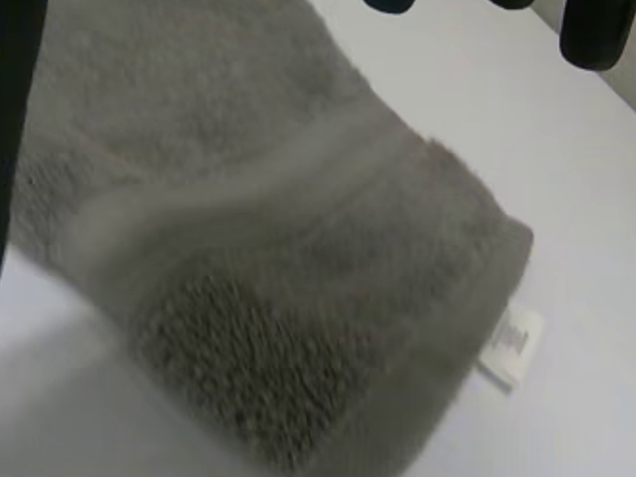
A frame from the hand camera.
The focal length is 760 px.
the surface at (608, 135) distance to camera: 55.3 cm.
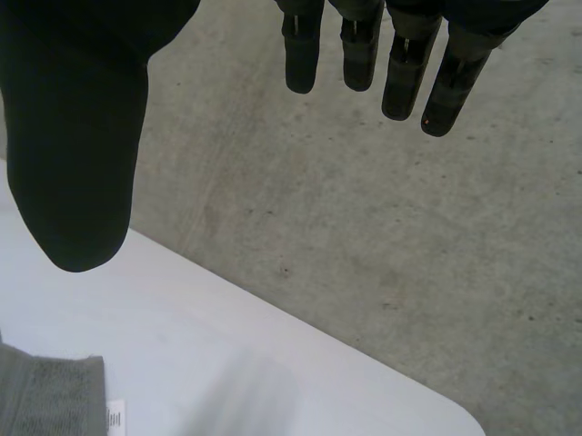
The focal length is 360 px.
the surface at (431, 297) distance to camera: 66.2 cm.
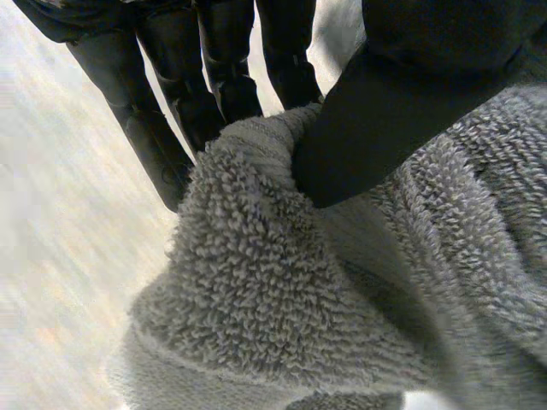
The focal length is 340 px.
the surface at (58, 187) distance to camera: 45.4 cm.
